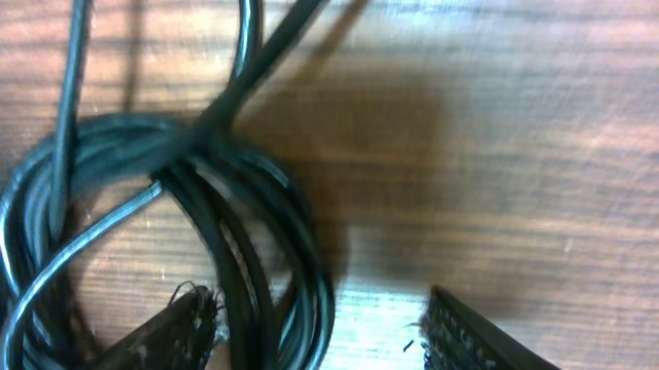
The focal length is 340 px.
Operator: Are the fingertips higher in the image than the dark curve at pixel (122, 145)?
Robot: no
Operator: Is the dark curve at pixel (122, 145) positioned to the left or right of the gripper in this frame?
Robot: left
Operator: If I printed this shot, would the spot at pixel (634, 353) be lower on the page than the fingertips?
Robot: yes
